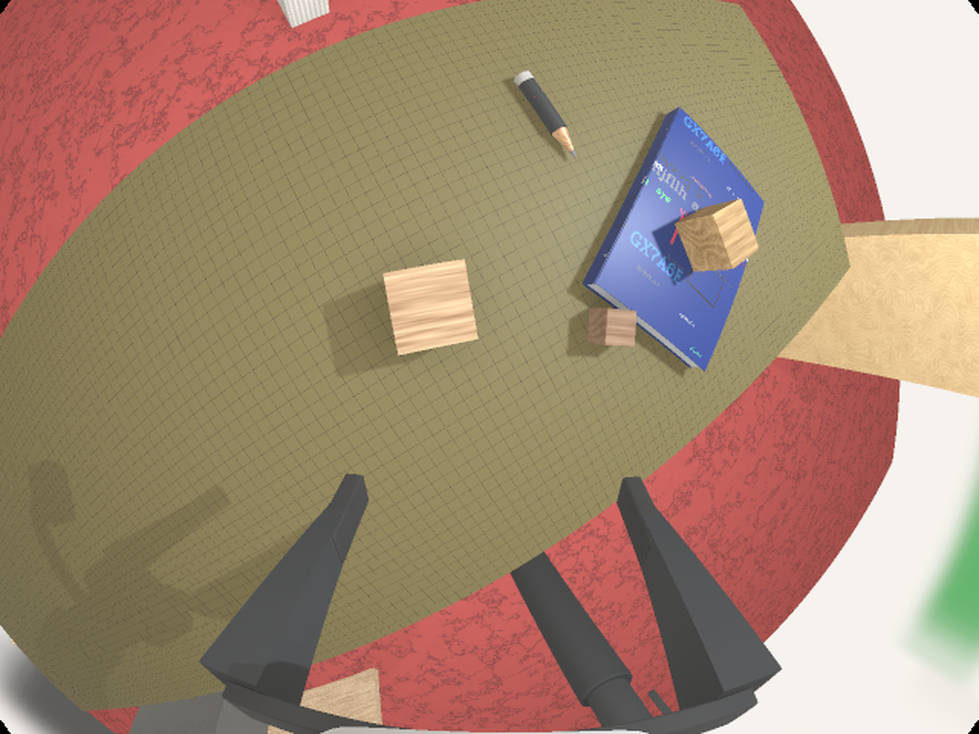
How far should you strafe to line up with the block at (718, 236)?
Estimate: 0.184 meters right.
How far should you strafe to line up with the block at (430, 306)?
Estimate: 0.039 meters left.
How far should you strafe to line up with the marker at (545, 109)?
Estimate: 0.042 meters right.
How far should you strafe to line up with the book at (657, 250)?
Estimate: 0.141 meters right.
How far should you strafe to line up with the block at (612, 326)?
Estimate: 0.093 meters right.
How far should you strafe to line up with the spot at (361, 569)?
Estimate: 0.118 meters left.
